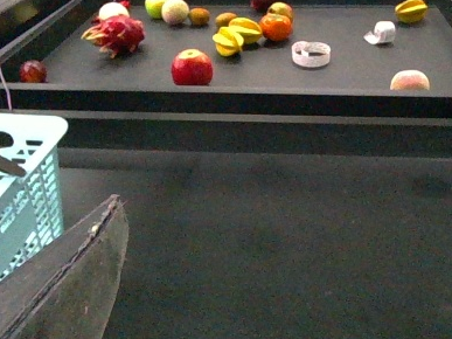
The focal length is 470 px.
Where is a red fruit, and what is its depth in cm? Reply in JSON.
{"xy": [118, 33], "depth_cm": 121.0}
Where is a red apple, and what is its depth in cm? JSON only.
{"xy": [190, 67], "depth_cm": 102.5}
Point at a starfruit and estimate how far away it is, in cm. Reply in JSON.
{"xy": [414, 8], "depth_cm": 130.4}
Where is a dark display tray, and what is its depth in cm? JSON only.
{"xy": [299, 246], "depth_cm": 65.7}
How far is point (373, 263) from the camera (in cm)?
62.9
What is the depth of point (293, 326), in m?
0.55
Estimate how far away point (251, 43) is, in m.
1.26
